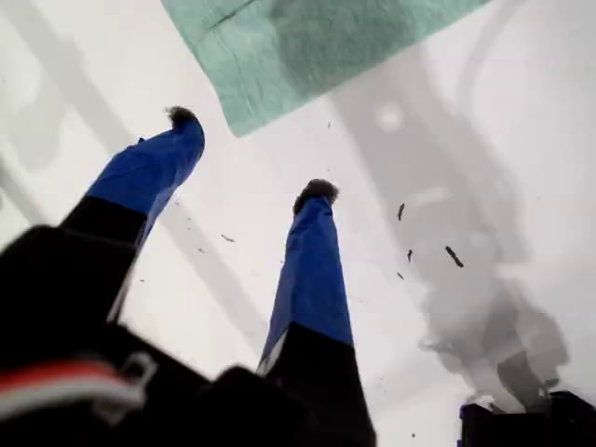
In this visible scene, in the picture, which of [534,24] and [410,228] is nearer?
[534,24]

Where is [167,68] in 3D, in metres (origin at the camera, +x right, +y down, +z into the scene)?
(-0.080, -0.097, 0.287)

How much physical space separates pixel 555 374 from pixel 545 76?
7.37 inches

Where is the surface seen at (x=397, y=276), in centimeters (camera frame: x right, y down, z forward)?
(6.7, 3.5, 30.0)

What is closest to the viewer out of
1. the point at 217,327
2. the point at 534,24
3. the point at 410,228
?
the point at 534,24

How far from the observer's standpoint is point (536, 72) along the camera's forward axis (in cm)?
21.3

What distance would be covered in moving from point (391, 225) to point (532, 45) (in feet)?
0.396

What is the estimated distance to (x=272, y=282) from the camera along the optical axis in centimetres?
34.6

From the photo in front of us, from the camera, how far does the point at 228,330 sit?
0.392 m

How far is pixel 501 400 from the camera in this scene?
0.318 metres

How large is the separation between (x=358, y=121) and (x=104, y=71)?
17.5 centimetres

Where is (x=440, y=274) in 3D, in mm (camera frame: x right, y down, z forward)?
(92, 32, 287)

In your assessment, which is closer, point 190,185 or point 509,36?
point 509,36

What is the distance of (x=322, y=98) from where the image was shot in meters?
0.258

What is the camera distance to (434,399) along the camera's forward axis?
342 mm

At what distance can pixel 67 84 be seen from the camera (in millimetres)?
324

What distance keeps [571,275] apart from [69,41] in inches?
13.40

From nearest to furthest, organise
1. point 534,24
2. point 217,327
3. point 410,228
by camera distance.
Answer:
point 534,24 → point 410,228 → point 217,327

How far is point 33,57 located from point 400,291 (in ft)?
0.993

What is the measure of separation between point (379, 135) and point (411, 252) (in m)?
0.079

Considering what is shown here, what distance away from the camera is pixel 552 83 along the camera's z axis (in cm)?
21.2

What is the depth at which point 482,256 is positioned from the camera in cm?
27.0
